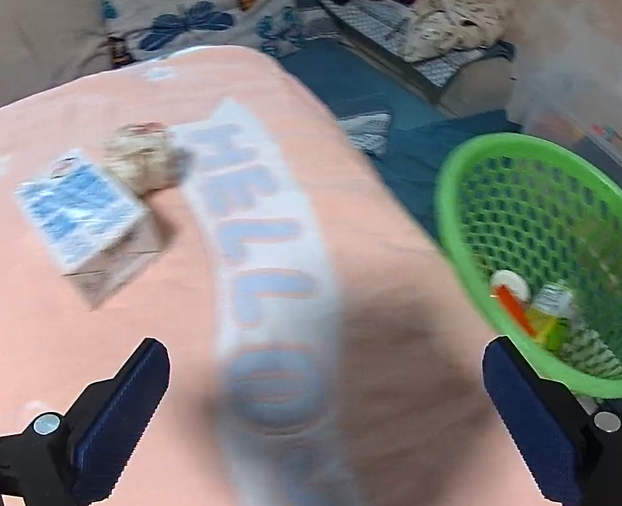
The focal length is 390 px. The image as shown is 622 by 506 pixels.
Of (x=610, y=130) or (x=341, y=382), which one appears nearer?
(x=341, y=382)

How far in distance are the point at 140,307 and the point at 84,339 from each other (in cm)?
4.3

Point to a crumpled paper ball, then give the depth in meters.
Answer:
(142, 157), 0.253 meters

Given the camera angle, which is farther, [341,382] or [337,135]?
[337,135]

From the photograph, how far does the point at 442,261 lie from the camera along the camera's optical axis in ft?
0.849

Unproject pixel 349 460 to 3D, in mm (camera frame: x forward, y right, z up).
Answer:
(183, 19, -107)

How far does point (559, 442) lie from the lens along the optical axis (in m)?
0.064

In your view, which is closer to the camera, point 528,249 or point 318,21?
point 528,249

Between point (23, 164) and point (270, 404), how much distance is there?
1.071ft

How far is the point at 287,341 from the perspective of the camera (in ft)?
0.731

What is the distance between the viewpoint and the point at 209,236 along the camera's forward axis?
0.873 feet

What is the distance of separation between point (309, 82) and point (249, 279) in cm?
89.7

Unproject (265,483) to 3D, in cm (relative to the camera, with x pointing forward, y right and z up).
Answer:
(17.3, -2.3, -11.6)

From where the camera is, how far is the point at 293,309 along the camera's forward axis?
236mm

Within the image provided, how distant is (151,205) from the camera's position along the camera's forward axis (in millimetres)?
279

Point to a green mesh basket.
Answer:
(464, 193)

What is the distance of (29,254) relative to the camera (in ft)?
0.798

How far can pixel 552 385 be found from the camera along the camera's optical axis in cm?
7.8

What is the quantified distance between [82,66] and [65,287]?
0.884 m
